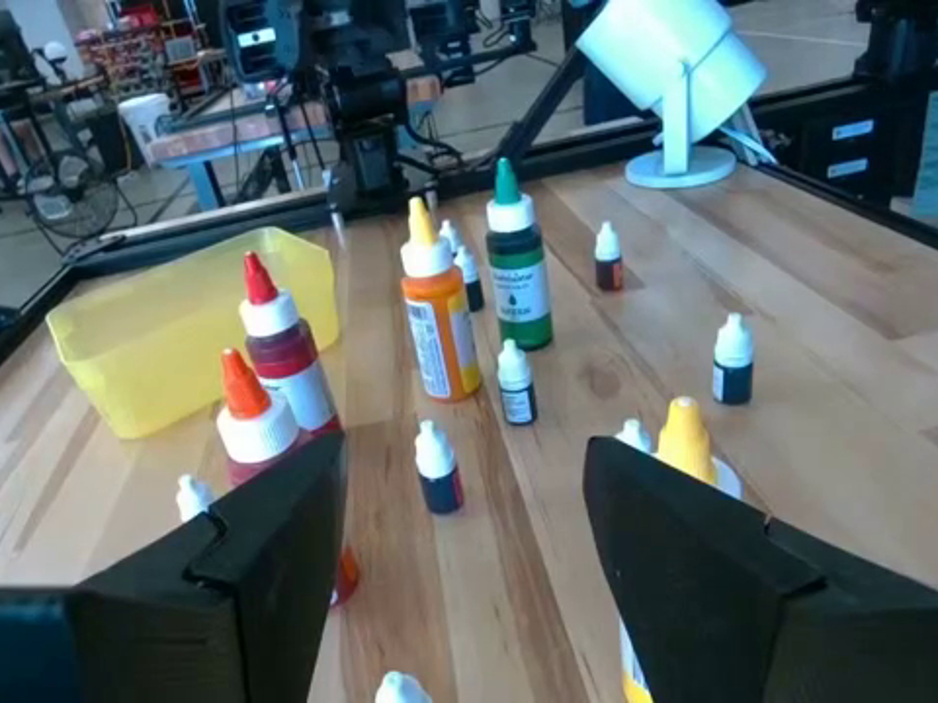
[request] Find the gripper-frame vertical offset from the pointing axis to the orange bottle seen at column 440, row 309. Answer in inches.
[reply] down: 1.5
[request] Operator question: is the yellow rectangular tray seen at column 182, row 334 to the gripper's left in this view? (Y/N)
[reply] Y
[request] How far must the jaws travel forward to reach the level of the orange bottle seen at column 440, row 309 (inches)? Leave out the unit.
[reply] 9.6
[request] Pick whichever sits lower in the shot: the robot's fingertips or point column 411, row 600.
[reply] point column 411, row 600
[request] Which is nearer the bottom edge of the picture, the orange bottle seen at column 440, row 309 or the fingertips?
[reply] the fingertips
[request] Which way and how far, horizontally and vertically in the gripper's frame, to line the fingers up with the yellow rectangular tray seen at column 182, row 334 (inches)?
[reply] left: 6.5 / down: 2.8
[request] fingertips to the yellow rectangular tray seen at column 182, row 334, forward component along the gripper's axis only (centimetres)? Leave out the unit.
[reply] 29.4
